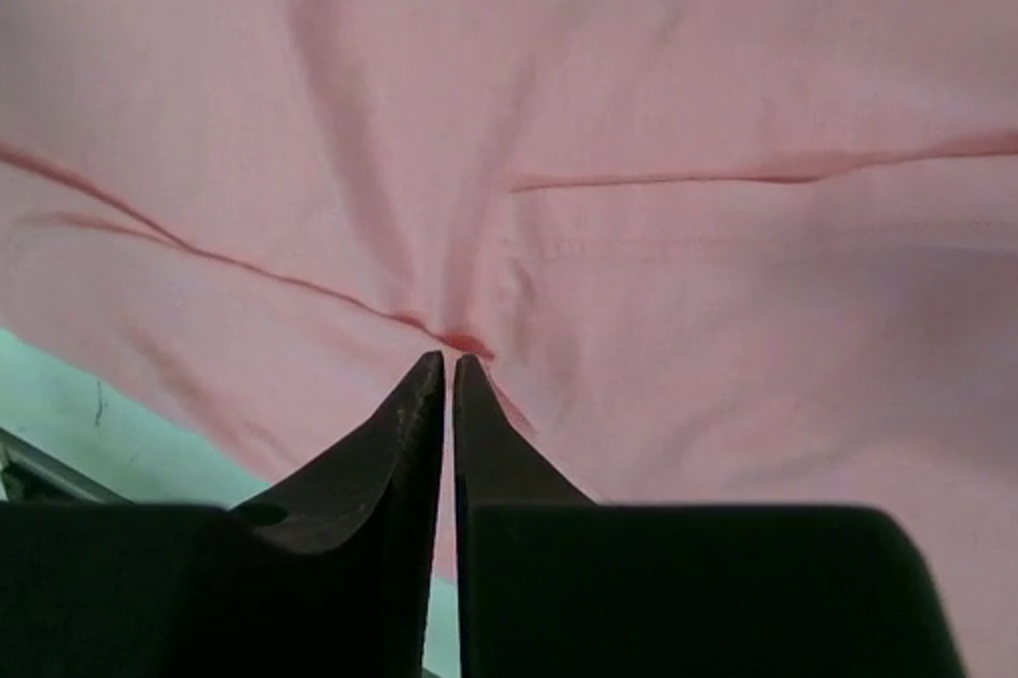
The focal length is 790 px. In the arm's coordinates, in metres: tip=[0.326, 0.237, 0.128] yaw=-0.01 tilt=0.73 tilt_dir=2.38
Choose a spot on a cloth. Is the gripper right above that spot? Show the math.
Cloth: pixel (687, 109)
Where the gripper would land: (664, 212)
Offset right in the picture ≈ 0.005 m
Offset up in the picture ≈ 0.031 m
Picture right, in the arm's axes = (cos(yaw), sin(yaw)) = (cos(-0.01), sin(-0.01)) = (1.000, -0.010)
Picture up, in the arm's axes = (-sin(yaw), cos(yaw)) = (0.010, 1.000)
Move = offset right × picture right + offset up × picture up = 0.005 × (1.000, -0.010) + 0.031 × (0.010, 1.000) = (0.005, 0.031) m
Goal = tip + move = (0.326, 0.237) + (0.005, 0.031) = (0.331, 0.268) m
Length of the move = √(0.005² + 0.031²) = 0.031 m
Lined up (within 0.02 m)? 0.031 ≥ 0.02, so no
